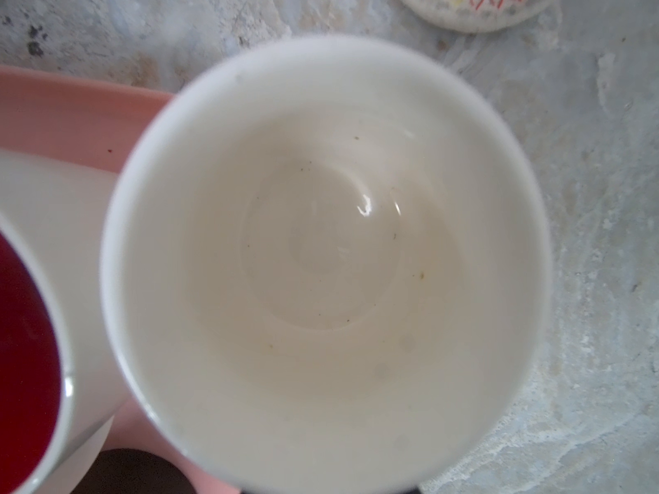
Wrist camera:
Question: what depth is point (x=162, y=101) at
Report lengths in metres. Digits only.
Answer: 0.119

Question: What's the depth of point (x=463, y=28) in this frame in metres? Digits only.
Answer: 0.129

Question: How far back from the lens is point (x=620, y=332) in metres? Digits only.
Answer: 0.153

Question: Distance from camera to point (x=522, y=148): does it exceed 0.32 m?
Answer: No

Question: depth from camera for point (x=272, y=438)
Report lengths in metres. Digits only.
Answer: 0.061

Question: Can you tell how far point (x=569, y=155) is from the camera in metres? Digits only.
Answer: 0.141

